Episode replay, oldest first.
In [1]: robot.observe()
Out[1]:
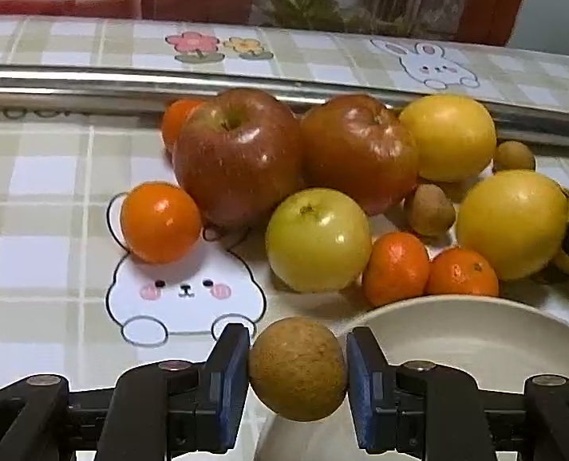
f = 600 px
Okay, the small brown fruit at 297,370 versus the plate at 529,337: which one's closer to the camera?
The small brown fruit.
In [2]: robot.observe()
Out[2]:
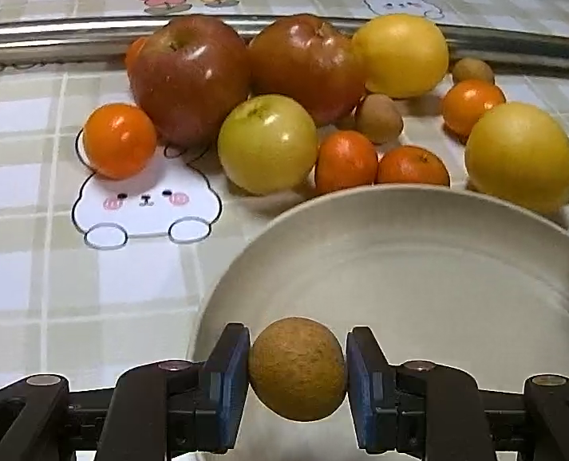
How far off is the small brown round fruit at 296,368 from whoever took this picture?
13.8 cm.
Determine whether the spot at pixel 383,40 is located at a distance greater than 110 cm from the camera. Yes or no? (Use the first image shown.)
No.
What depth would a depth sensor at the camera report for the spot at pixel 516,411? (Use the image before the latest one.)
9.4 cm.
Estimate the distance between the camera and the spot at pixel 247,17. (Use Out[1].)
67.8 cm.
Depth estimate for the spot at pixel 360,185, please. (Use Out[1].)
29.5 cm.
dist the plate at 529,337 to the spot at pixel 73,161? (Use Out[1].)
24.7 cm.
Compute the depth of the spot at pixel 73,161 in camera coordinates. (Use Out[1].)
30.8 cm.
